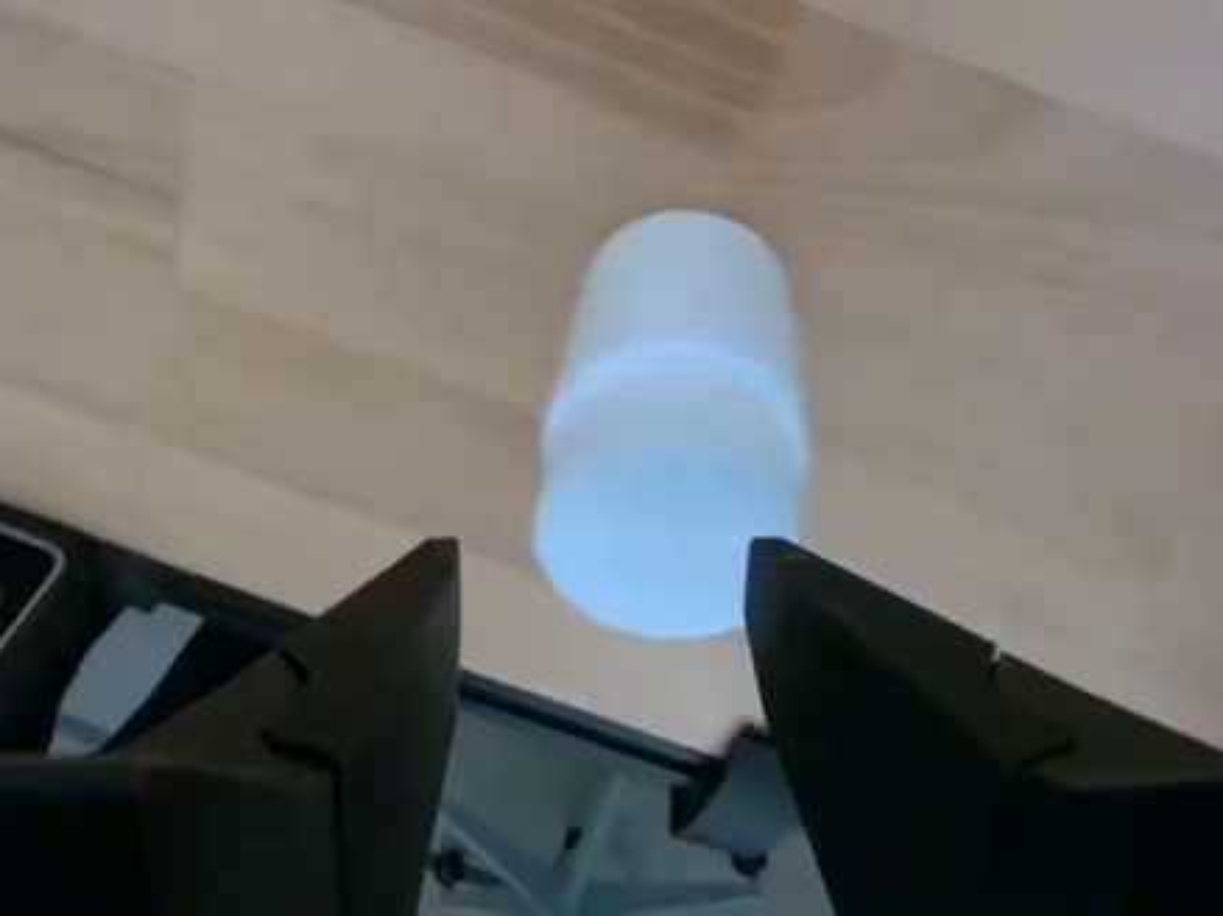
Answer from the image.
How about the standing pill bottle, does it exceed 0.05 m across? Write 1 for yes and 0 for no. 0
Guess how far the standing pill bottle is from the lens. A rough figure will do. 0.12 m.
